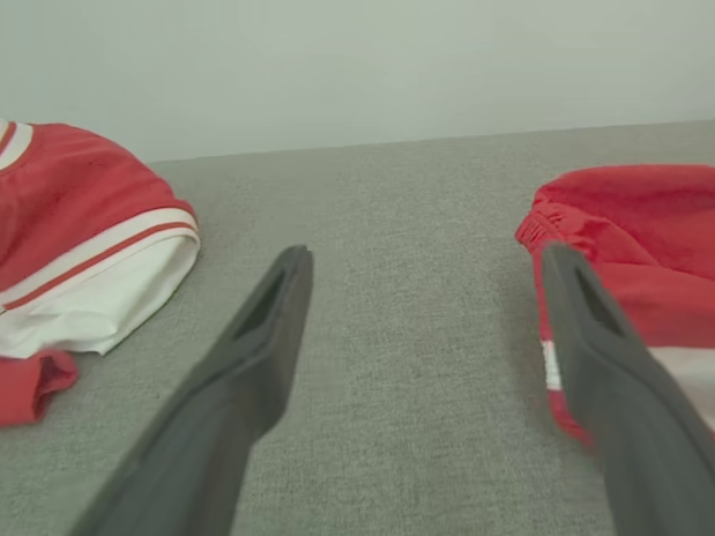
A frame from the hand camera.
Depth to point [113, 109], please. Use centimetres. Tell me briefly. -> It's 64.0 cm away.
I need to know which is nearer the camera, point [299, 35] or point [481, 506]. Tell me briefly. -> That's point [481, 506].
Please compare point [371, 530] and point [460, 10] and say which is nearer to the camera. Tell me briefly. -> Point [371, 530].
Which one is closer to the lens, point [710, 464] or point [708, 138], in this image? Tell me briefly. -> I'd say point [710, 464].
